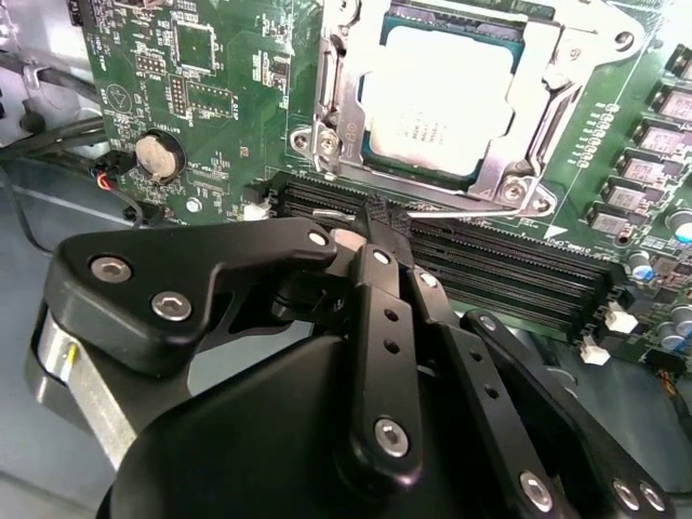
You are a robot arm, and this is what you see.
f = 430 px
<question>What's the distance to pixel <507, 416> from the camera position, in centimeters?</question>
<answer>About 7.9 centimeters.</answer>
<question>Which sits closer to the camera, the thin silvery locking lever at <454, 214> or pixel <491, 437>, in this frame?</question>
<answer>pixel <491, 437></answer>
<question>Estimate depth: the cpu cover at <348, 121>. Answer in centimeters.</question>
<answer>It's about 15.2 centimeters away.</answer>
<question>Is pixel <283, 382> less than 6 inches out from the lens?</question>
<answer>yes</answer>
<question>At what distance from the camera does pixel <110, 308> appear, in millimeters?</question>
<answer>That's 66 millimeters.</answer>
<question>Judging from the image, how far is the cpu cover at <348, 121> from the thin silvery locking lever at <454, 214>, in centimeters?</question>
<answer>Roughly 5.4 centimeters in a straight line.</answer>
